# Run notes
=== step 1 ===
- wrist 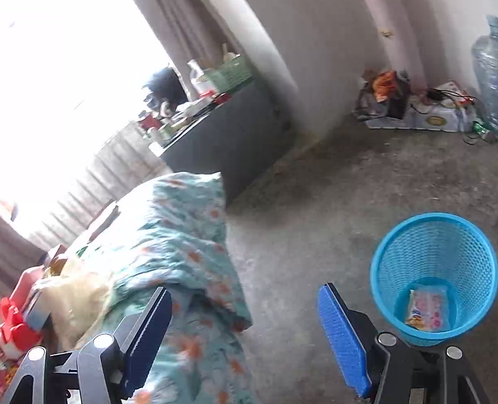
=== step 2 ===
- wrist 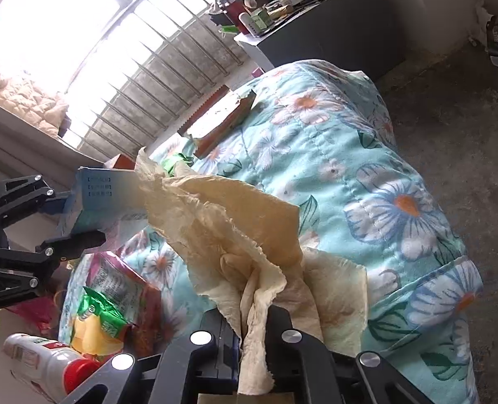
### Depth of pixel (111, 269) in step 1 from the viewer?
It's about 297 mm away.

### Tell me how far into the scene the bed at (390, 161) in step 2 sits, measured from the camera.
I'd say 155 mm.

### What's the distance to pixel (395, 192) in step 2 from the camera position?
Approximately 134 mm.

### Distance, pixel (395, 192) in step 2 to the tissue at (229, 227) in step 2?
roughly 101 mm

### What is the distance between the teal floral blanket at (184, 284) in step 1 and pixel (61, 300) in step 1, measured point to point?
I get 195 mm.

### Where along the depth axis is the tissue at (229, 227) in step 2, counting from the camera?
104 mm.

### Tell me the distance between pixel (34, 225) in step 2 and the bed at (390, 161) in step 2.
That's roughly 1584 mm.

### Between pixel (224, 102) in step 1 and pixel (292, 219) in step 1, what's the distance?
Around 590 mm.

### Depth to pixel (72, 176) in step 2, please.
The camera is 1243 mm from pixel (72, 176) in step 2.

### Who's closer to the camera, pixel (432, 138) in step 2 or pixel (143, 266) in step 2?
It's pixel (143, 266) in step 2.

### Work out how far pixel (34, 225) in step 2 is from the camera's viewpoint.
Maybe 1049 mm.

